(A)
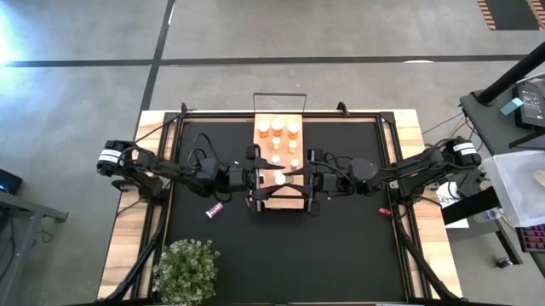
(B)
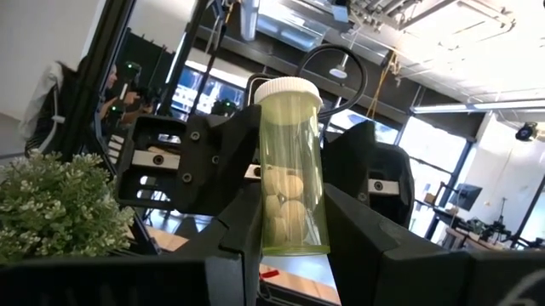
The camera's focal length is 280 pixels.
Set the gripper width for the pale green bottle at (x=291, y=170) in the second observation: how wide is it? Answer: 2.0cm.
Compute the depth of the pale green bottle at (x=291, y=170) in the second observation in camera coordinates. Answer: 9.1cm.
